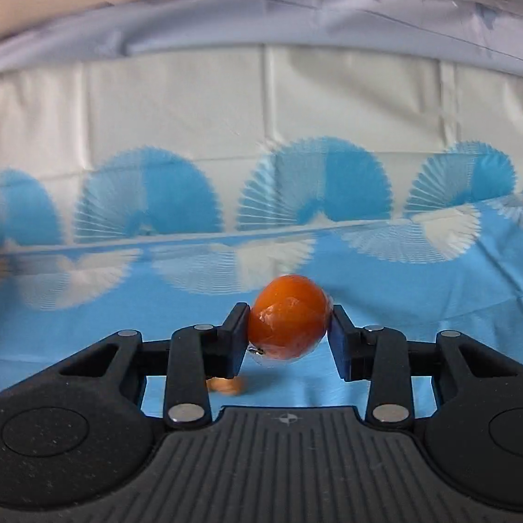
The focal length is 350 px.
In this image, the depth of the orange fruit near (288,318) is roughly 12.3 cm.
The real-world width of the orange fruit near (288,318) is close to 3.4 cm.
